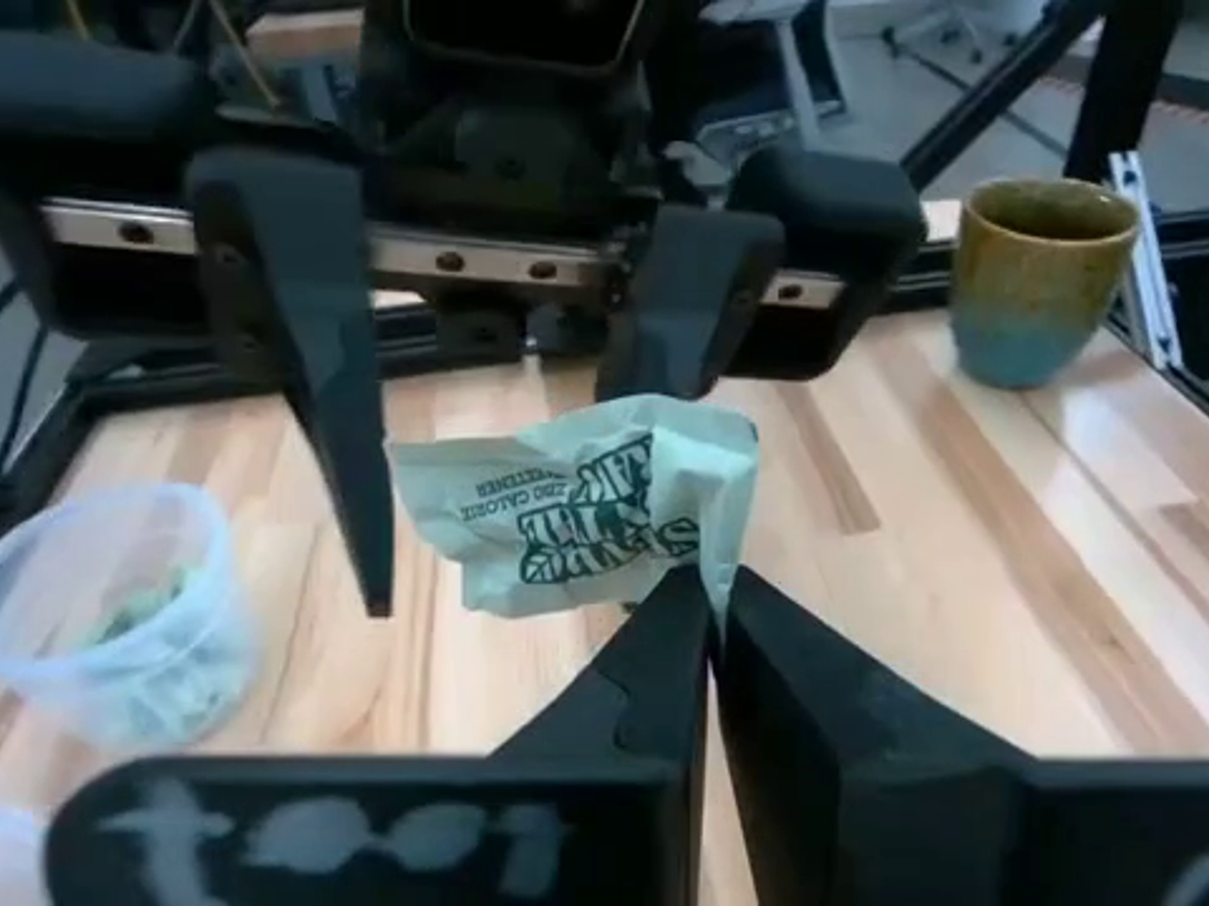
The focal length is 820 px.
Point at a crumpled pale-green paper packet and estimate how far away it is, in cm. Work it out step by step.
Position in the image: (575, 504)
Edge pixels: (570, 609), (575, 410)
Size in the image = sqrt((575 - 570)^2 + (609 - 410)^2) = 199 px
True size: about 3.0 cm
Depth = focal length * true size / size in the image = 820 * 3.0 / 199 = 12.4 cm
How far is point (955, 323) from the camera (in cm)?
53.2
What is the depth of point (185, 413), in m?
0.567
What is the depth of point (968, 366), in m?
0.545
